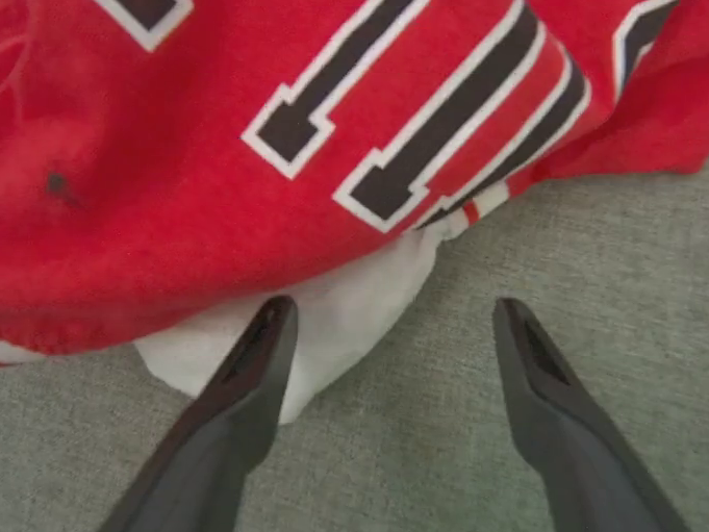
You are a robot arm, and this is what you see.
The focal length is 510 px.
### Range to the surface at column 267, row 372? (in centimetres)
9.0 centimetres

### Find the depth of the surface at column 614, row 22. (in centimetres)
10.5 centimetres

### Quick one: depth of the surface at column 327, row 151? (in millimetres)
88 millimetres

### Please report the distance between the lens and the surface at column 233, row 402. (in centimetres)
8.2 centimetres

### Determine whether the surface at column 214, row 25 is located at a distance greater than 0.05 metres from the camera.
Yes

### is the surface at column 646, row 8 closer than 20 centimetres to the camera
Yes

